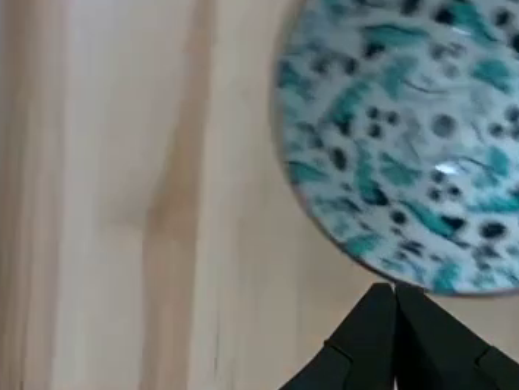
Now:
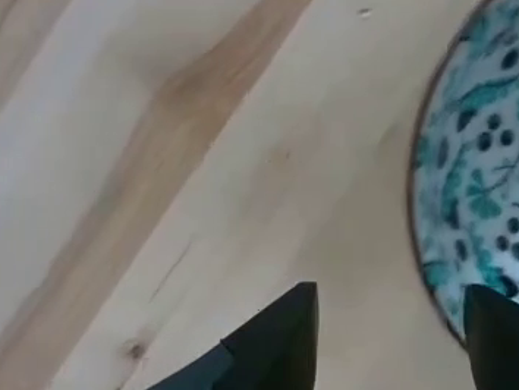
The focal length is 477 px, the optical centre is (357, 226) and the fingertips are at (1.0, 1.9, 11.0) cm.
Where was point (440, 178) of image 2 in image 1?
[348, 177]
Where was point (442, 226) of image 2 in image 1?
[368, 209]
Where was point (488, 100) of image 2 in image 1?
[356, 101]
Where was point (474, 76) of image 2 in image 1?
[327, 94]
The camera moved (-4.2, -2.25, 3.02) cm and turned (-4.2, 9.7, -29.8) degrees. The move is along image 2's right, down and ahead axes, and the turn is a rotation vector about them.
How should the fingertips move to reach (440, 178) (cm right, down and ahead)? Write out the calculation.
Same point in image 1: (348, 177)
Lens distortion: small
Without the rotation = (348, 177) rotated by (4.2, -9.7, 29.8) degrees = (305, 123)
Disparity in x = 305 - 440 = -135 px
Pixels from centre = 305 - 357 = -52 px
Depth = (focal length * move right - pixels from centre * move ahead) / disparity = (477 * (-4.2) - (-52) * 3.02) / (-135) = (-2003.4 - (-157.04)) / (-135) = -1846.36 / (-135) = 13.7 cm
Right of the camera = (x - centre x) * depth / focal length = (440 - 357) * 13.7 / 477 = 2.4 cm
Down from the camera = (y - centre y) * depth / focal length = (178 - 226) * 13.7 / 477 = -1.4 cm
From the fingertips = (right, down, depth) - fingertips = (2.4, -1.4, 13.7) - (1.0, 1.9, 11.0) = (1.4, -3.3, 2.7) cm
Between the fingers? no
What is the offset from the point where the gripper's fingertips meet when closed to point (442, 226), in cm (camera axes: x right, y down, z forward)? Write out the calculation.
Same point in image 1: (368, 209)
Lens distortion: small
Without the rotation = (368, 209) rotated by (4.2, -9.7, 29.8) degrees = (306, 162)
Disparity in x = 306 - 442 = -136 px
Pixels from centre = 306 - 357 = -51 px
Depth = (focal length * move right - pixels from centre * move ahead) / disparity = (477 * (-4.2) - (-51) * 3.02) / (-136) = (-2003.4 - (-154.02)) / (-136) = -1849.38 / (-136) = 13.6 cm
Right of the camera = (x - centre x) * depth / focal length = (442 - 357) * 13.6 / 477 = 2.4 cm
Down from the camera = (y - centre y) * depth / focal length = (226 - 226) * 13.6 / 477 = 0.0 cm
From the fingertips = (right, down, depth) - fingertips = (2.4, 0.0, 13.6) - (1.0, 1.9, 11.0) = (1.4, -1.9, 2.6) cm
Between the fingers? no
